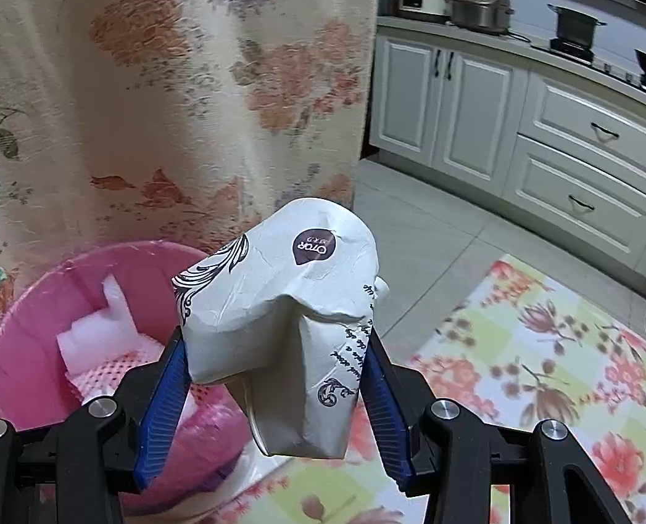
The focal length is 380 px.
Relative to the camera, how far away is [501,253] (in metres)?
1.449

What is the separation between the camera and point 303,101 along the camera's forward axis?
439mm

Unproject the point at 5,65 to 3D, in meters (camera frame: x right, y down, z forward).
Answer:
(-0.241, -0.152, 0.187)

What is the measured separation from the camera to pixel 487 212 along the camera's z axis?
1.669 metres

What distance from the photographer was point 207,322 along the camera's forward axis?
0.102 m

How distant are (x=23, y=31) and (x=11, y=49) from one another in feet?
0.057

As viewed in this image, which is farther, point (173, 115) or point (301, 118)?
point (301, 118)

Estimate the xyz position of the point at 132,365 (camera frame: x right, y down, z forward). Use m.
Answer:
(-0.184, 0.105, 0.331)

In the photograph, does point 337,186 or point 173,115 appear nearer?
point 173,115

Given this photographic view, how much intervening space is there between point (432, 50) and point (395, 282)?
3.384 ft

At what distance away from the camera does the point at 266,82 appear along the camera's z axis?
38.2 centimetres

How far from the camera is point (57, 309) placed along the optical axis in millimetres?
311

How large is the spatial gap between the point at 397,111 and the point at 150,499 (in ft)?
6.012

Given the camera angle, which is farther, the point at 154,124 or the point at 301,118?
the point at 301,118

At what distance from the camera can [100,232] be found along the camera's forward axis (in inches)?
13.02

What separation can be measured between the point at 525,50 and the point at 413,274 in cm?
99.5

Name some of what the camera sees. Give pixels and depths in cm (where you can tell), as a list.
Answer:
- crushed white paper cup [279, 316]: 10.1 cm
- flowered cloth [617, 396]

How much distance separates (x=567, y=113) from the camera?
46.59 inches
